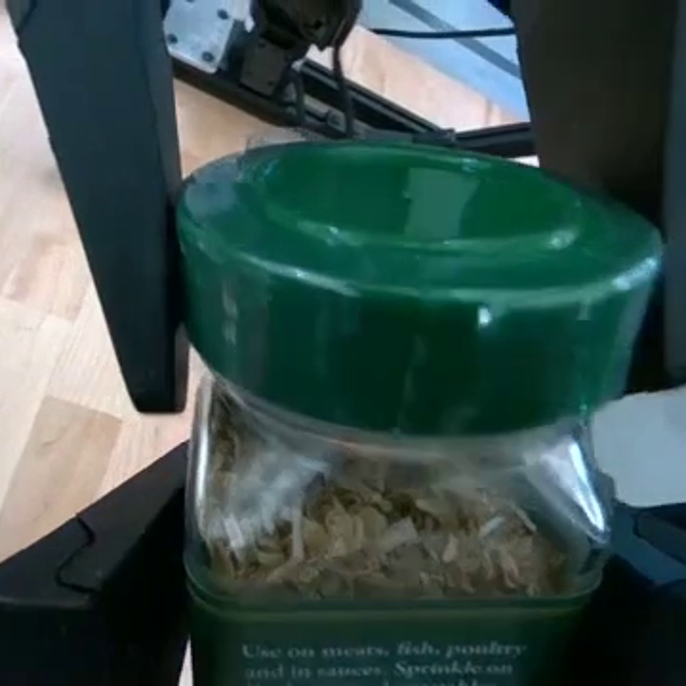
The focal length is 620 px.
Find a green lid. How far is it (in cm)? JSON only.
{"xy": [422, 284], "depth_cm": 4.8}
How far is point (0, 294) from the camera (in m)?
0.376
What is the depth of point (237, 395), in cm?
6.1
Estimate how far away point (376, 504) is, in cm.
6.0
